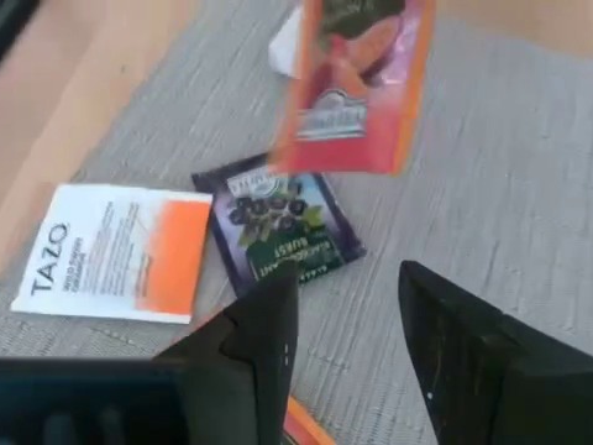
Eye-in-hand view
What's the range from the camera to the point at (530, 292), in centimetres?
19.4 cm

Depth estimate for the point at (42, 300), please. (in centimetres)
17.5 cm

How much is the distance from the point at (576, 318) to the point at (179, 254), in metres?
0.192 m

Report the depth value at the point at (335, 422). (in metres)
0.165 m

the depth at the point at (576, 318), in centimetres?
18.9 cm

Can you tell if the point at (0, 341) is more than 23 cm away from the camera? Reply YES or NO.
NO

